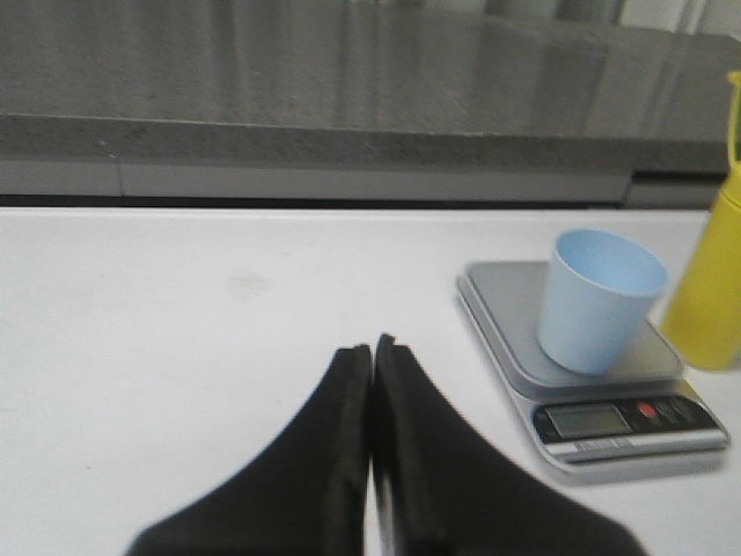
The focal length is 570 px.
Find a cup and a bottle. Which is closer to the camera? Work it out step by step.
Cup: at (621, 275), depth ≈ 42.1 cm
Bottle: at (701, 323), depth ≈ 47.7 cm
Compare the depths: 42.1 < 47.7
Closer to the camera: cup
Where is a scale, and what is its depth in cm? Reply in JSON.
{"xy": [633, 419], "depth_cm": 40.8}
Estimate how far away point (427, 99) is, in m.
0.693
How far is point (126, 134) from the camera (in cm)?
54.6
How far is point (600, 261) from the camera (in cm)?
42.5
